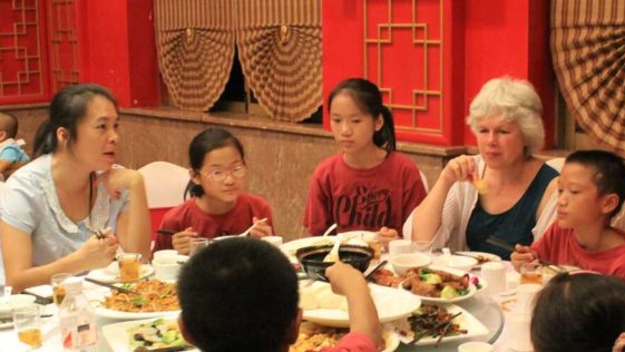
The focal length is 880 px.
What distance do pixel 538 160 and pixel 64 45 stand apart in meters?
5.56

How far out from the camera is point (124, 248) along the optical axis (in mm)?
3263

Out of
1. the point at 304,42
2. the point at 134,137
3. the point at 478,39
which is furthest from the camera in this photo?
the point at 134,137

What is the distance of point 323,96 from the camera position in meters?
5.46

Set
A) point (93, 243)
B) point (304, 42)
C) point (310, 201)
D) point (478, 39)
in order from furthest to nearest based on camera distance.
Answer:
1. point (304, 42)
2. point (478, 39)
3. point (310, 201)
4. point (93, 243)

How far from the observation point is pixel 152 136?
6999mm

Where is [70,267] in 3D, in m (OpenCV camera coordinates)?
(-0.76, 0.29, 2.87)

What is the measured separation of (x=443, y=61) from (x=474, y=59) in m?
0.16

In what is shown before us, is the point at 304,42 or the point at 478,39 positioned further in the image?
the point at 304,42

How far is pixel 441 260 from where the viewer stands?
2850mm

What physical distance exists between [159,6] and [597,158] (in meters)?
4.88

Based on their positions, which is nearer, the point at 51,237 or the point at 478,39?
the point at 51,237

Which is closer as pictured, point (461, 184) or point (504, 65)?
point (461, 184)

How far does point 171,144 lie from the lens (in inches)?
269

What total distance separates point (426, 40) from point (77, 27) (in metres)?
4.00

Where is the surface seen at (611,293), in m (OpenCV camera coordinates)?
(0.49, 0.19, 1.40)

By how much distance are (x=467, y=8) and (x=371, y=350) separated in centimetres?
319

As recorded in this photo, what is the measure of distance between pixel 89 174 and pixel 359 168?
3.47 ft

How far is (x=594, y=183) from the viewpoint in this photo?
8.86ft

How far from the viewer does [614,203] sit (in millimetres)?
2705

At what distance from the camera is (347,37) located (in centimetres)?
517

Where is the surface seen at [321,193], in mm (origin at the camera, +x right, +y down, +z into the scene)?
(39, 72, 3669)

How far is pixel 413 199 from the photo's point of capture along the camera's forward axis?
3.59 meters
